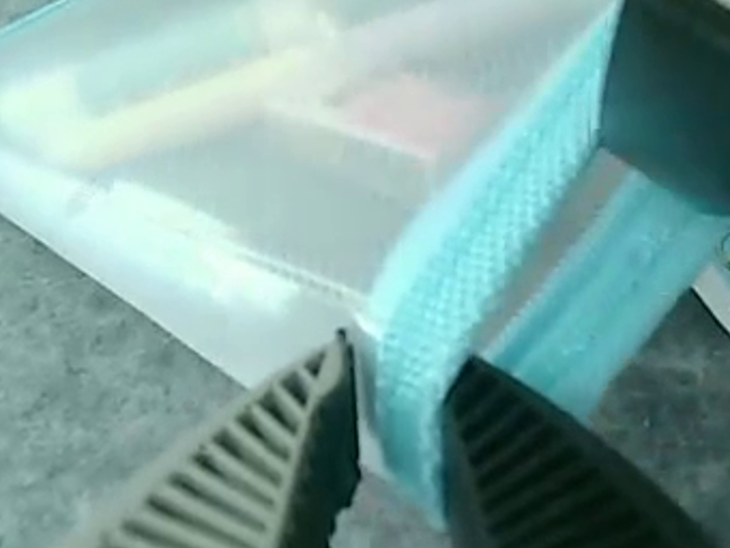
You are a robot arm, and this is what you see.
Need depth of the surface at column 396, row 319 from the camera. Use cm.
11.9 cm
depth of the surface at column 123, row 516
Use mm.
97 mm
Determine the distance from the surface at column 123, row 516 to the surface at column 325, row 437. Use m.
0.023 m
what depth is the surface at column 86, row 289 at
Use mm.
245 mm
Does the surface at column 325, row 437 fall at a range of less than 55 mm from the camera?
nope
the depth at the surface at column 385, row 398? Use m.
0.119 m
